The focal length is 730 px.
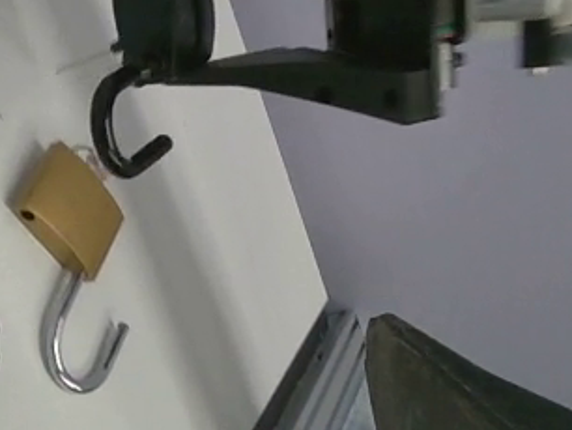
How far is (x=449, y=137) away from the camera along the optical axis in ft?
2.472

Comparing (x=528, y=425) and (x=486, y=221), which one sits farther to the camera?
(x=486, y=221)

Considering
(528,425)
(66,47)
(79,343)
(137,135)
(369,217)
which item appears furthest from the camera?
(369,217)

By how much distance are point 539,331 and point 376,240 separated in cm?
19.3

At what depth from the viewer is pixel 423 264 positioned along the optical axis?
2.656 ft

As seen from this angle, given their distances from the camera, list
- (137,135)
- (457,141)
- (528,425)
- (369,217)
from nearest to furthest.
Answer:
1. (528,425)
2. (137,135)
3. (457,141)
4. (369,217)

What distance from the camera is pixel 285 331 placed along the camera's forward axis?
0.666 m

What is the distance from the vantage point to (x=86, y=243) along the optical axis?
1.321ft

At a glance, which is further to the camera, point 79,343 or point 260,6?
point 260,6

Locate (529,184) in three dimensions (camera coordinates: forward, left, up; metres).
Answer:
(0.748, -0.237, 0.030)

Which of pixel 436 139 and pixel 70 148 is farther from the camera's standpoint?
pixel 436 139

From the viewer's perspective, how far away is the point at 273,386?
0.624 meters

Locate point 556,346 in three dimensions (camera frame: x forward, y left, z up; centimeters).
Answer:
(79.8, -28.2, -13.9)

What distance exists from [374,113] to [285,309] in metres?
0.398

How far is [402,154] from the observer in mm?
772

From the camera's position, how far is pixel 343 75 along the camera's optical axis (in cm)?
30.4

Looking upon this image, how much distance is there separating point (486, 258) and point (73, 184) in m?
0.510

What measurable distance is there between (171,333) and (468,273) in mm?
407

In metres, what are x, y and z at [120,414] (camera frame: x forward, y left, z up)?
(0.427, 0.100, -0.120)

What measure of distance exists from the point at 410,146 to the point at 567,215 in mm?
165

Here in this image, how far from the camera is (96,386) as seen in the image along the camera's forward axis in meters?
0.403

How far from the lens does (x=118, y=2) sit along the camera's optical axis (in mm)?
296

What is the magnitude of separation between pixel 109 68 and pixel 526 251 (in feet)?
1.571
